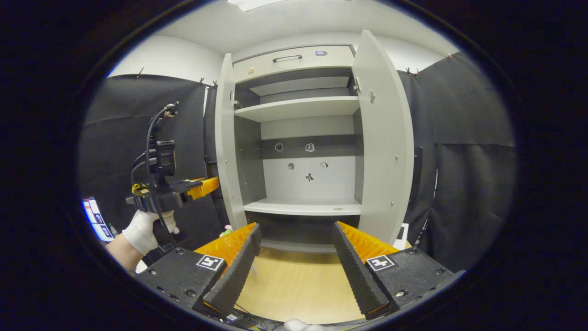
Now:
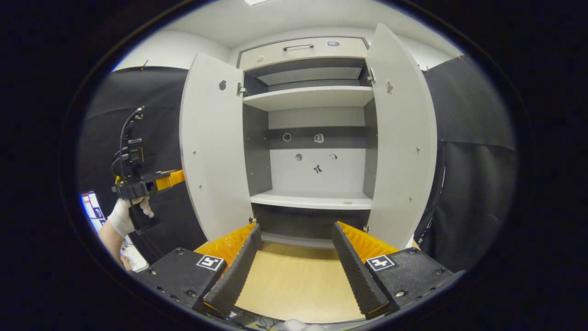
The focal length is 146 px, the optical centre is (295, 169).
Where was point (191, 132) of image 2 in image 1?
moved
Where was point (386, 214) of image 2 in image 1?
[373, 218]
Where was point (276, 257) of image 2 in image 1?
[272, 262]
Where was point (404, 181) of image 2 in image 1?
[386, 188]
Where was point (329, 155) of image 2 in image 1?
[320, 164]
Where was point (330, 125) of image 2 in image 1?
[321, 134]
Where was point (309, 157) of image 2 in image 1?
[301, 166]
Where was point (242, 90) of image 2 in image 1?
[234, 102]
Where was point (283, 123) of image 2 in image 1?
[275, 133]
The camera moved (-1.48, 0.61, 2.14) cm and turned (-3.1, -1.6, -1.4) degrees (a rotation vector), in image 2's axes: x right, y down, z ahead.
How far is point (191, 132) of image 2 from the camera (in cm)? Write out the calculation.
In image 1: it moved, so can't triangulate
Depth by eye ~ 21.1 cm
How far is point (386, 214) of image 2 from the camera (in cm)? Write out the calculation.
In image 1: (373, 218)
Lens distortion: too large to triangulate
Depth by eye ~ 23.5 cm
